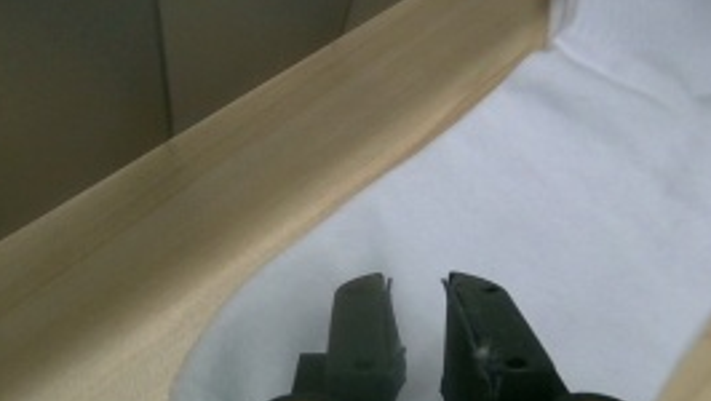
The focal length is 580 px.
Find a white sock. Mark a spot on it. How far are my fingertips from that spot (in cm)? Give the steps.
Where the fingertips would meet: at (410, 324), depth ≈ 11.4 cm
White sock: at (629, 172), depth ≈ 17.1 cm
Ahead = object depth − fingertip depth = 17.1 − 11.4 = 5.7 cm
Right of the fingertips ≈ 7.0 cm
Down from the fingertips ≈ -4.1 cm
Straight-line distance = √(ahead² + right² + down²) = √(5.7² + 7.0² + (-4.1)²) = 9.9 cm
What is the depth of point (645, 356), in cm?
14.7
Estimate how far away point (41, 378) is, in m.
0.117
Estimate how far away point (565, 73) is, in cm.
18.3
